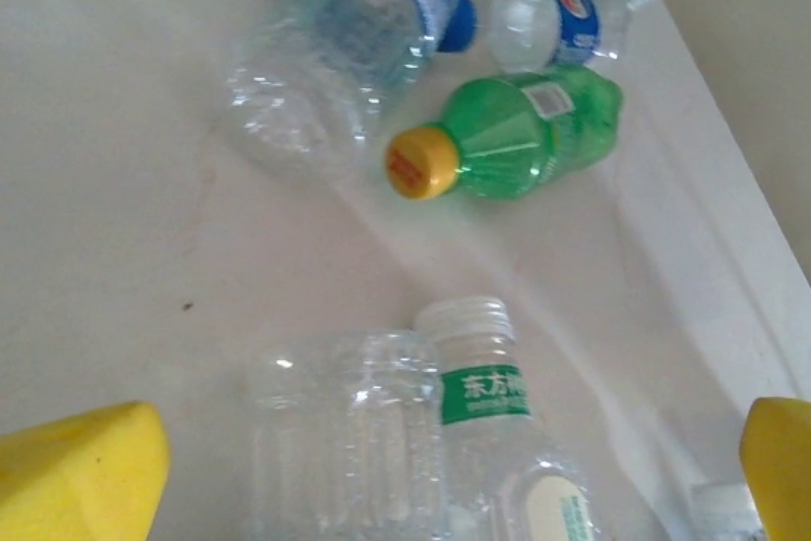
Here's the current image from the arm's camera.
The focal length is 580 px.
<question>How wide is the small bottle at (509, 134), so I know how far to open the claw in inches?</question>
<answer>2.2 in.</answer>
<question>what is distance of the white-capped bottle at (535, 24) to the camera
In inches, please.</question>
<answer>12.9 in.</answer>
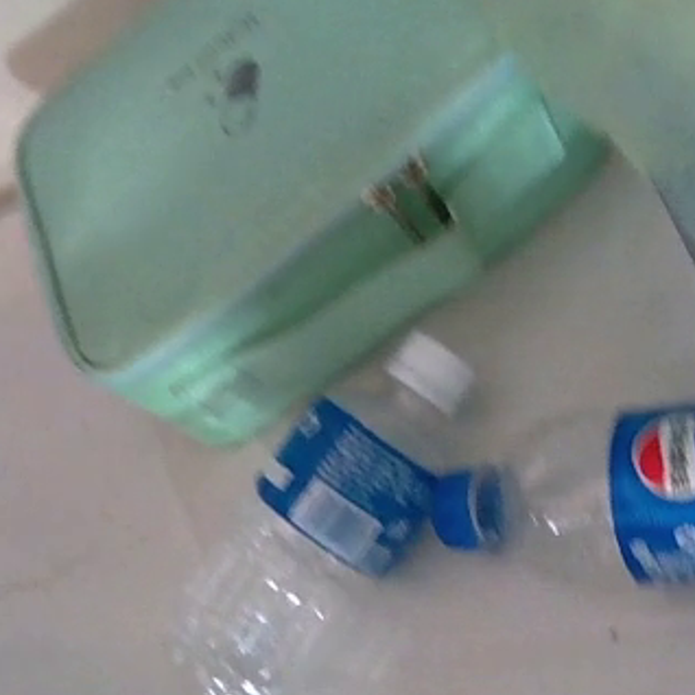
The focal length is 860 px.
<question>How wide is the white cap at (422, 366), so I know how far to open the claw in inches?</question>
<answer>0.8 in.</answer>
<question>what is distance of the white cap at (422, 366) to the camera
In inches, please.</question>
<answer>13.2 in.</answer>
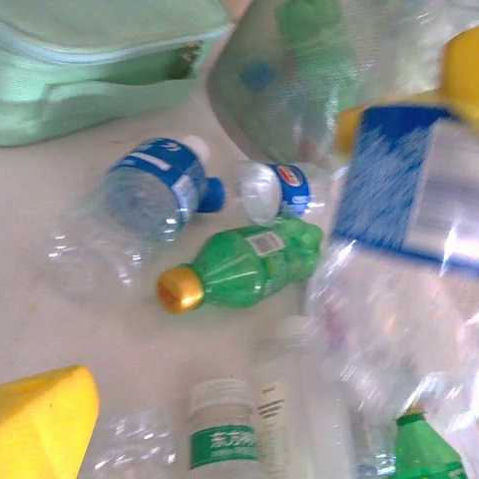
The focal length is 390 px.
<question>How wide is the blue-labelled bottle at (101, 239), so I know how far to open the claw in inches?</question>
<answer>2.2 in.</answer>
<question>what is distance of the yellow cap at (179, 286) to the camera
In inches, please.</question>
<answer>9.8 in.</answer>
